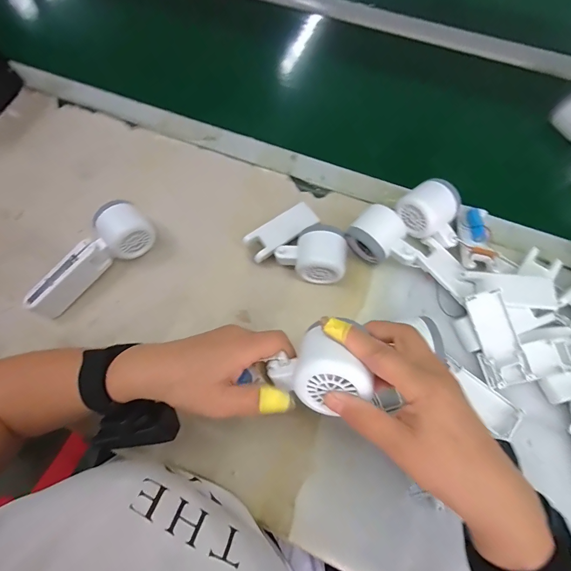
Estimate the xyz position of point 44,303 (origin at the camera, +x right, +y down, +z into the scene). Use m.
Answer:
(-0.284, 0.021, 0.401)

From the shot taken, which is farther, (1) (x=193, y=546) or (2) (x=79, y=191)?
(2) (x=79, y=191)

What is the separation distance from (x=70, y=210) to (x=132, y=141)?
136 millimetres

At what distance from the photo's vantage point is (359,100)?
61.1 centimetres

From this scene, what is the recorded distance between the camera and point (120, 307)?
1.379 ft

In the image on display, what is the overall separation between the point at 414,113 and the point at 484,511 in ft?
1.900

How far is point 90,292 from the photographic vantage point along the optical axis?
432 mm

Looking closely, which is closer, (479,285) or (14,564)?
(14,564)

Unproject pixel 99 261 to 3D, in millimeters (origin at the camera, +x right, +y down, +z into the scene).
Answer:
(-230, -30, 421)

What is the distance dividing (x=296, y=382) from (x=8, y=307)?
1.293 feet

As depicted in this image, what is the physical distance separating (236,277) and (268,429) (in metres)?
0.185

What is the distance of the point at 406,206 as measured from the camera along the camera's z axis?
1.356 ft

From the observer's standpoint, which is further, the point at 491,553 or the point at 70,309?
the point at 70,309

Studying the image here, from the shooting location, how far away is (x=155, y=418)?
29.8 centimetres

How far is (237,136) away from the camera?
503 mm

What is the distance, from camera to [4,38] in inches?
43.37

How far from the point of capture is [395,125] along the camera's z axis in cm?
59.0

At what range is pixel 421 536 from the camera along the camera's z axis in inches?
13.06

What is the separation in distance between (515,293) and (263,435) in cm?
32.4

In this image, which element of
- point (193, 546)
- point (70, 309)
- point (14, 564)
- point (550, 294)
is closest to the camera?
point (14, 564)

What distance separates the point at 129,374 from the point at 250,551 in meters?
0.158

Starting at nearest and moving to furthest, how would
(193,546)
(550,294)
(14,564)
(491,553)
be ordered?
(14,564) → (491,553) → (193,546) → (550,294)

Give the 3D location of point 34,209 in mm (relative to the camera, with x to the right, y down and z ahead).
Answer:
(-350, -106, 474)
